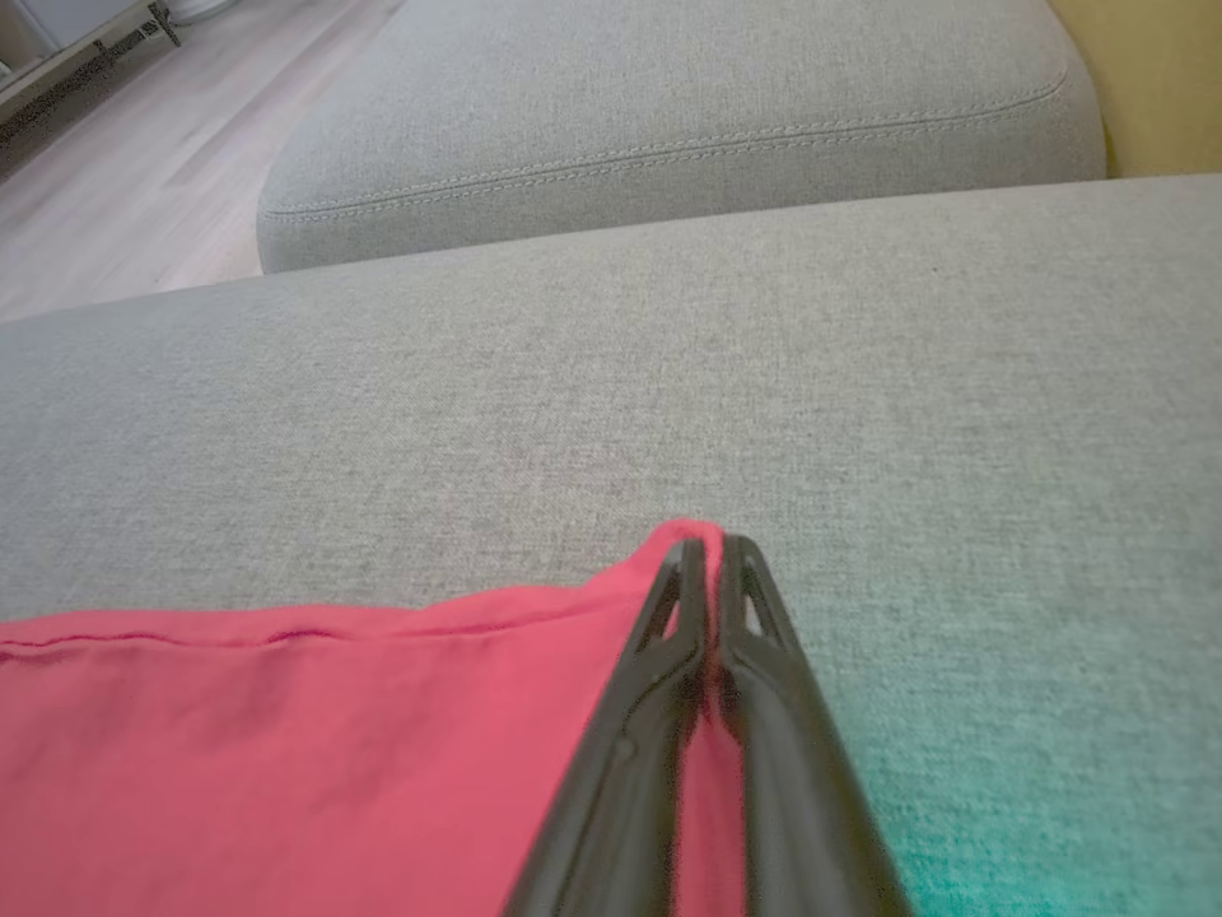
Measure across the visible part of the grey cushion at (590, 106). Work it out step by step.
Real size: about 49.7 cm
Opposite edges: (290, 141), (1075, 52)
Size in the image = sqrt((1075 - 290)^2 + (141 - 52)^2) = 790 px
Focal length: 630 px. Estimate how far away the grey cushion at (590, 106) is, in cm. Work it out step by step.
Distance = focal length * real size / size in the image = 630 * 49.7 / 790 = 39.6 cm
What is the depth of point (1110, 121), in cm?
36.1
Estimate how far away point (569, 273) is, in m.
0.217
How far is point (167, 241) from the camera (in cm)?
118.6
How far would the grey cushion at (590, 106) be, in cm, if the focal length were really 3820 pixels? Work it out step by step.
Distance = focal length * real size / size in the image = 3820 * 49.7 / 790 = 240.3 cm
